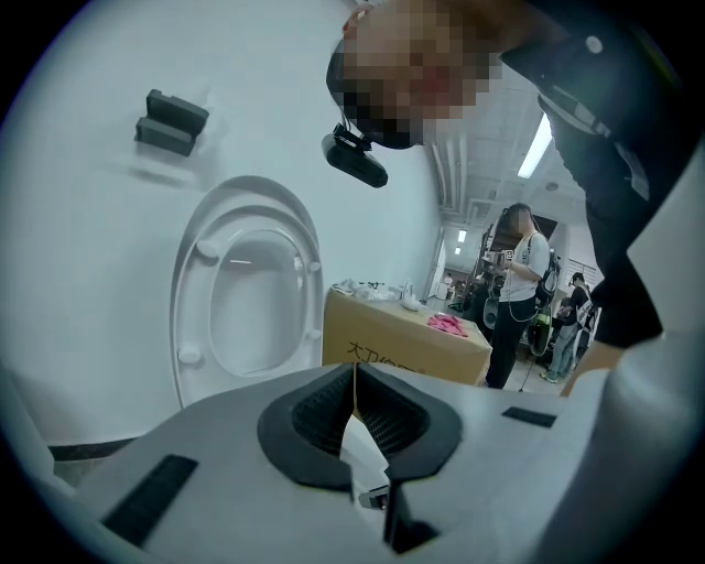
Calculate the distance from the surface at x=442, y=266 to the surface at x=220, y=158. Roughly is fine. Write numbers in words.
four thousand five hundred sixty-three millimetres
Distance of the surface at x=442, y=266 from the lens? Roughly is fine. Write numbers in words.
four thousand twelve millimetres
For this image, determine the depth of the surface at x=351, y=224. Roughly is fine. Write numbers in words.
nine hundred thirty-one millimetres
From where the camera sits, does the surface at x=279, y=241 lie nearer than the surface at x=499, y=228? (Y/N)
Y
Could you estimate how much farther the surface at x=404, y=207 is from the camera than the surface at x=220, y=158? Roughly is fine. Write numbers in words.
one thousand one hundred sixty-seven millimetres
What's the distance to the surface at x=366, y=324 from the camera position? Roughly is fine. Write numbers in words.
eight hundred millimetres
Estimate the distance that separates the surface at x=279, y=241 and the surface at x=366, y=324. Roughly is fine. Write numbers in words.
five hundred eighty-four millimetres
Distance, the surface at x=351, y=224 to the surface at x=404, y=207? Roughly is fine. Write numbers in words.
eight hundred forty-nine millimetres
